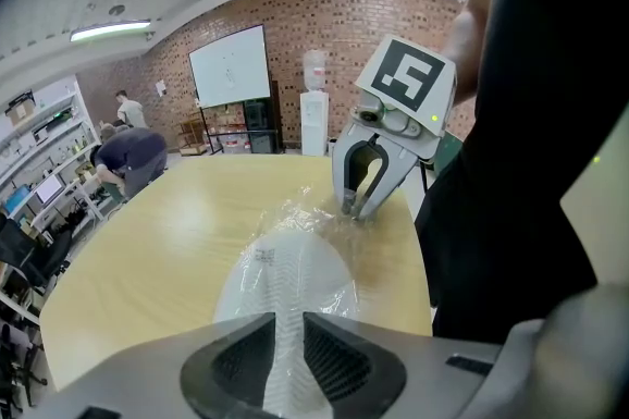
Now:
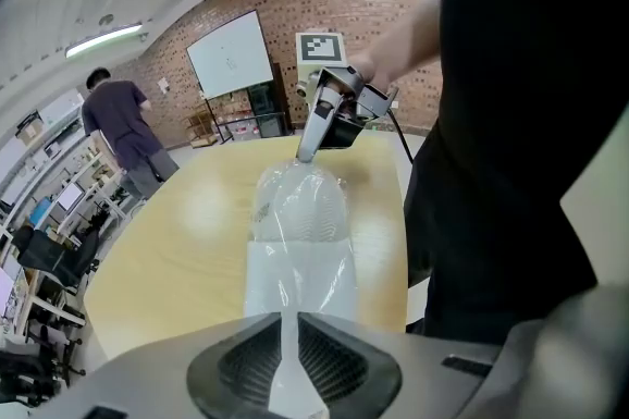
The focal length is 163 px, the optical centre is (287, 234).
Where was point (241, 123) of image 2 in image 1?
[232, 136]
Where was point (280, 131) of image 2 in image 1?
[271, 148]
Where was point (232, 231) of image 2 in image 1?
[209, 268]
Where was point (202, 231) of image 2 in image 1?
[172, 262]
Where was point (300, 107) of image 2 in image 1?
[293, 127]
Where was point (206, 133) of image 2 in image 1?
[196, 142]
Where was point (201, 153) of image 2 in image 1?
[189, 162]
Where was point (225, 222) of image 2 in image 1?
[202, 254]
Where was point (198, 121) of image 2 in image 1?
[190, 129]
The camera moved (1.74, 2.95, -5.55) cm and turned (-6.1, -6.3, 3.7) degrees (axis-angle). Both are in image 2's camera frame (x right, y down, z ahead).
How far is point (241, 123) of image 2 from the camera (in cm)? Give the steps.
Same point in image 1: (232, 136)
Lens distortion: too large to triangulate
Depth ≈ 228.0 cm
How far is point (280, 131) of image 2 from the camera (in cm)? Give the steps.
Same point in image 1: (271, 148)
Lens distortion: too large to triangulate
Depth ≈ 215.8 cm
